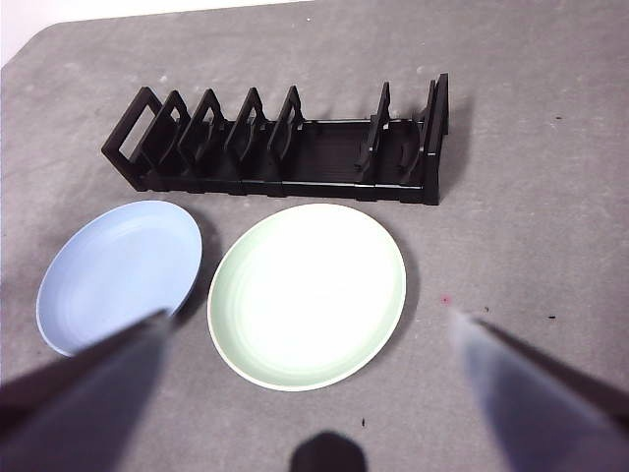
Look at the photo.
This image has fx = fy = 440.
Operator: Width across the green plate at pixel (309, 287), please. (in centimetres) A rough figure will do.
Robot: 20 centimetres.
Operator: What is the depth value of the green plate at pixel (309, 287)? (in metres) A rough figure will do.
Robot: 0.46 metres.
